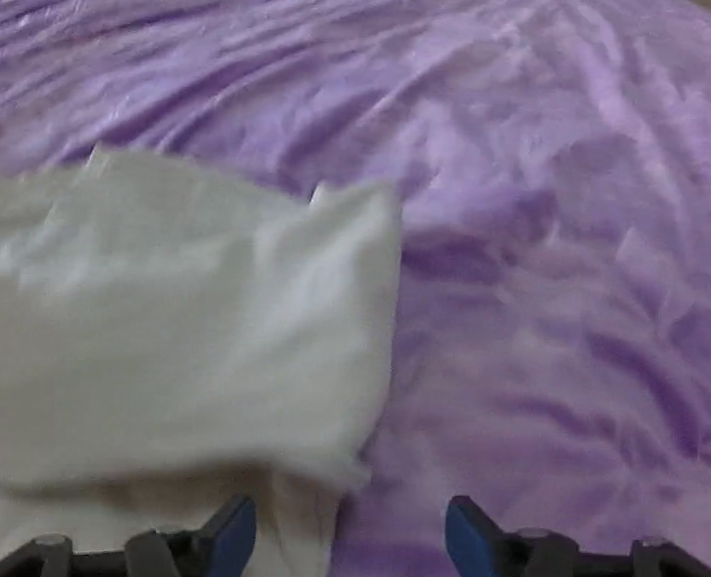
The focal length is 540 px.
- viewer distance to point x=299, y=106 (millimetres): 456
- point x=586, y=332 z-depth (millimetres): 293
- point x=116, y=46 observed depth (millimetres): 593
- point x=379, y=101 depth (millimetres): 459
